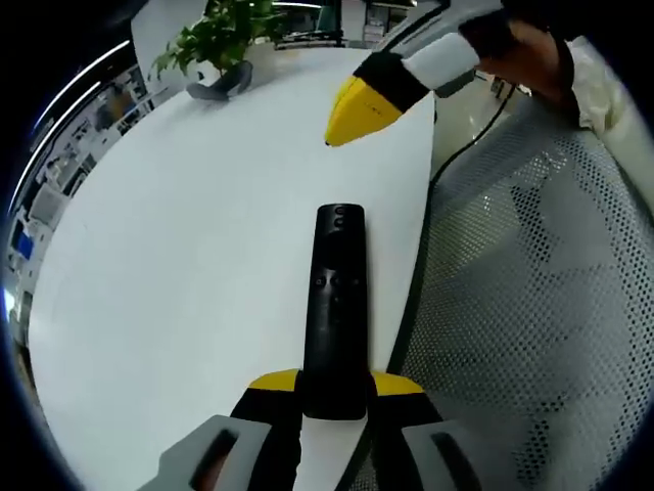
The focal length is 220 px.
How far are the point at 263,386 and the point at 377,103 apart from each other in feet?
0.461

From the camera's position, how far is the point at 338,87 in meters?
0.345

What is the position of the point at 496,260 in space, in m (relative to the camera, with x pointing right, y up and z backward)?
(0.104, 0.001, -0.114)

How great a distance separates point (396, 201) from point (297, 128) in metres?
0.181

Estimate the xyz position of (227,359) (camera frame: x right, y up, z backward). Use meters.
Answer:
(-0.078, -0.069, -0.128)

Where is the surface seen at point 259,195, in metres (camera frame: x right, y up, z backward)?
(-0.077, 0.065, -0.195)

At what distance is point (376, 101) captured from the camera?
0.258 feet

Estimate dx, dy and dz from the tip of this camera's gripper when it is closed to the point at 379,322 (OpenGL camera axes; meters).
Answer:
(0.031, 0.009, -0.017)

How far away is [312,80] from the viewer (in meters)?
0.379

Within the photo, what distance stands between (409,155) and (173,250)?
0.279m

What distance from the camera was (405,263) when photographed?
0.529 feet

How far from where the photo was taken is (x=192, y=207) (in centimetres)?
19.3

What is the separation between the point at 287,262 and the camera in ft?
0.533

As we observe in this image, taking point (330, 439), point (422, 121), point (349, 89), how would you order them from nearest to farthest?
point (349, 89), point (330, 439), point (422, 121)

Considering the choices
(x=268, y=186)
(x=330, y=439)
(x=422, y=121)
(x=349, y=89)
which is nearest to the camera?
(x=349, y=89)

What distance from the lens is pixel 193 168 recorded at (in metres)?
0.226

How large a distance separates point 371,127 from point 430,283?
11.7 centimetres

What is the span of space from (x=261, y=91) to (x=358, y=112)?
0.453 m

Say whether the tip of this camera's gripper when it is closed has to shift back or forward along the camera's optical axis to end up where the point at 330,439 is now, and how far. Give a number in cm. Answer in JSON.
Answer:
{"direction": "back", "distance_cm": 2.1}

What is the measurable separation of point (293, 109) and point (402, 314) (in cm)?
34.3

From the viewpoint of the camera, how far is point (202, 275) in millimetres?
157

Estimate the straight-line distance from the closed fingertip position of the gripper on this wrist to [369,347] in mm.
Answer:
25

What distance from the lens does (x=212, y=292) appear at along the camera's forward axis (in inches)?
5.93

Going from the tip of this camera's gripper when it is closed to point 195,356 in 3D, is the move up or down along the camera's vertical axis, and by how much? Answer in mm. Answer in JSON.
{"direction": "down", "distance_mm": 21}

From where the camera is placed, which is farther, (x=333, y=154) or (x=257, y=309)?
(x=333, y=154)

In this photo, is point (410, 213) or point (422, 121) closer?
point (410, 213)
